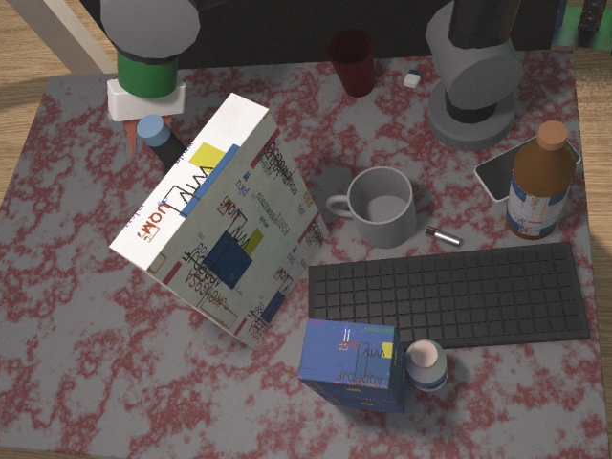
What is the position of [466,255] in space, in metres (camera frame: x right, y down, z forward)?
(0.218, 0.036, 0.764)

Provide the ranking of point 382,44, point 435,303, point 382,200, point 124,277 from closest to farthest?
point 435,303
point 382,200
point 124,277
point 382,44

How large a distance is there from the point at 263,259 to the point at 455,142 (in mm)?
344

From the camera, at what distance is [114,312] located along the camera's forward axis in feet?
2.872

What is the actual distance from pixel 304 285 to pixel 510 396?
31.1cm

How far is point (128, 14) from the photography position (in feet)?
1.962

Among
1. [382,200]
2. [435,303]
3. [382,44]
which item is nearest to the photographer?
[435,303]

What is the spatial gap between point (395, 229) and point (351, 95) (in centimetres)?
28.7

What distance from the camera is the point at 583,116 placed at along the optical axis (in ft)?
5.419

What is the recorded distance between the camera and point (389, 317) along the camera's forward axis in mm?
751

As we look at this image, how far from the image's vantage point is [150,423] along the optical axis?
2.584 feet

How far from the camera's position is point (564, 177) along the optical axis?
630mm

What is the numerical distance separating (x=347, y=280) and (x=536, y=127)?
14.51 inches

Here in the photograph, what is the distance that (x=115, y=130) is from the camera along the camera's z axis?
1.033 meters

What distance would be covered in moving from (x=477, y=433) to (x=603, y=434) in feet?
0.473

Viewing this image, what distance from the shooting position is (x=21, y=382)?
86.2 centimetres

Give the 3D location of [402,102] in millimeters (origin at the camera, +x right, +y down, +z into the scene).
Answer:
(156, -205, 913)

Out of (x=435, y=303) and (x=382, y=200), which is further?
(x=382, y=200)

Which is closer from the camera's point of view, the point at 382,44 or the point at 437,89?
the point at 437,89

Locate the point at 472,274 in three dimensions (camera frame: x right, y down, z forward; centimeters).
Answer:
(22.3, 6.1, 74.8)

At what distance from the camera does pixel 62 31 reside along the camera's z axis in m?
1.945

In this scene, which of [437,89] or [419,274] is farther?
[437,89]

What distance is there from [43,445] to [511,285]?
675 mm
